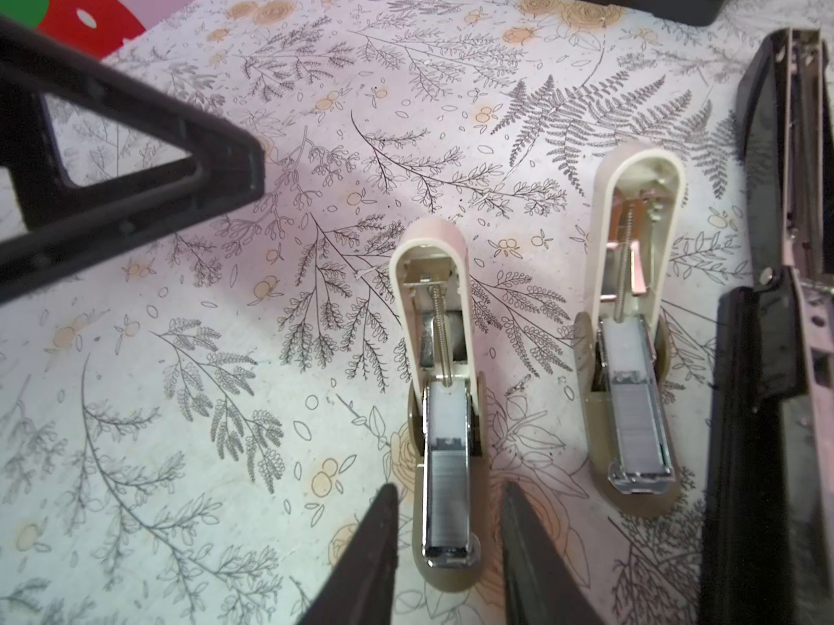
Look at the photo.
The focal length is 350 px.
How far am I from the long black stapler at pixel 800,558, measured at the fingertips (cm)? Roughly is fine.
9 centimeters
